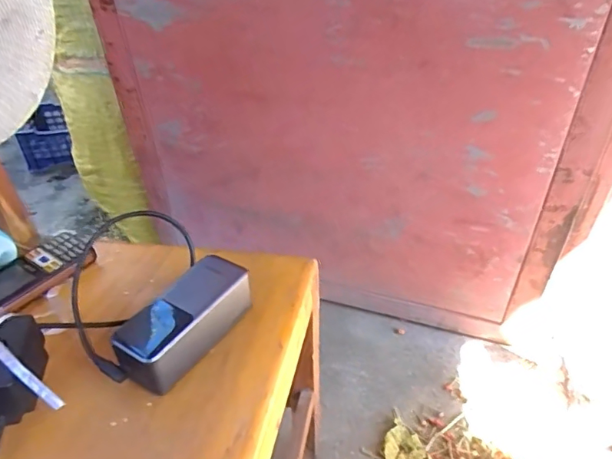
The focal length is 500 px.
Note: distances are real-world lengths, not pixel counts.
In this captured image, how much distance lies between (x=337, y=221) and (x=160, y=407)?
558 millimetres

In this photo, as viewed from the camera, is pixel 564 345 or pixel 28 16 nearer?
pixel 28 16

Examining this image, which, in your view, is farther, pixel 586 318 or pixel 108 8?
pixel 586 318

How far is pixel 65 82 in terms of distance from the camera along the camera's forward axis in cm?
108.4

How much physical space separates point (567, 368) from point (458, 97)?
550 mm

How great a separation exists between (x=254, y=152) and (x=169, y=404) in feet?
1.860

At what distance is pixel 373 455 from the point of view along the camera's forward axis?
0.821 metres

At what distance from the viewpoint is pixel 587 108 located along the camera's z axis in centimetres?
66.0

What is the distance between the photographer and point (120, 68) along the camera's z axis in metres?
0.884

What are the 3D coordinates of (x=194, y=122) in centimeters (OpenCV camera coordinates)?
(-20.2, -19.4, 91.6)

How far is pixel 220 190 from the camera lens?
0.970 m

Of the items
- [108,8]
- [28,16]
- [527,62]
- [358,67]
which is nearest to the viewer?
[28,16]

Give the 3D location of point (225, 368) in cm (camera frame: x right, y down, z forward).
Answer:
(-7.2, 12.5, 44.7)

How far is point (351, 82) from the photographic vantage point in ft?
2.461

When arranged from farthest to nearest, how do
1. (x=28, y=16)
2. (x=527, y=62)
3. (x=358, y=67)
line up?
(x=358, y=67) → (x=527, y=62) → (x=28, y=16)

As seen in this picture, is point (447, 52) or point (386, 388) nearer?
point (447, 52)

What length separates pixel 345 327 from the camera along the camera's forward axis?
1032 mm

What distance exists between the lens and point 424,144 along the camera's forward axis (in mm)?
764

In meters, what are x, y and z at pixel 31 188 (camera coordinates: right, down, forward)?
(-0.825, -0.123, 1.516)

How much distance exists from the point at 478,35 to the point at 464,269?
402 millimetres

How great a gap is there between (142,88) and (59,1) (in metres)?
0.285

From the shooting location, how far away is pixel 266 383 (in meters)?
0.434

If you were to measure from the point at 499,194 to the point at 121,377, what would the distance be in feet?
1.956
